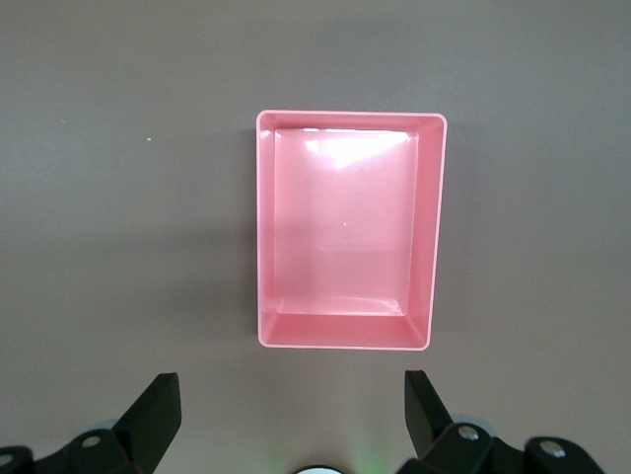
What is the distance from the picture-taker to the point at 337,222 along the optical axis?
60.3cm

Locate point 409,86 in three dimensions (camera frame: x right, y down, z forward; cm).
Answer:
(13.5, -22.4, 55.9)

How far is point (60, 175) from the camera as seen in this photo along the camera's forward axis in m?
0.592

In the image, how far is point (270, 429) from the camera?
2.212 ft

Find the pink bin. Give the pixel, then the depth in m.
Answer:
(424, 237), 0.549 m

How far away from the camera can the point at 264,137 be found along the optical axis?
51.5 centimetres

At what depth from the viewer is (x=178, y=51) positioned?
1.819 ft

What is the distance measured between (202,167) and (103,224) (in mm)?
189

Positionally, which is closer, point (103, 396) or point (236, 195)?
point (236, 195)

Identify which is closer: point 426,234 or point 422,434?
point 422,434

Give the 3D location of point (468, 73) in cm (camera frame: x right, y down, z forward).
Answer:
(22.1, -24.1, 55.5)

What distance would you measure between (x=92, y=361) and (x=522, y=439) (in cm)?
76.8

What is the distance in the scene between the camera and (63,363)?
25.81 inches

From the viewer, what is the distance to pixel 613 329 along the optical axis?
24.75 inches

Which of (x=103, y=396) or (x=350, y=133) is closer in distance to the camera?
(x=350, y=133)

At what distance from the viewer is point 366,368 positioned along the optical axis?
0.649 m

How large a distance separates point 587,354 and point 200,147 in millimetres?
718

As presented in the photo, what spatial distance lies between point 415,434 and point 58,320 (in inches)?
27.50
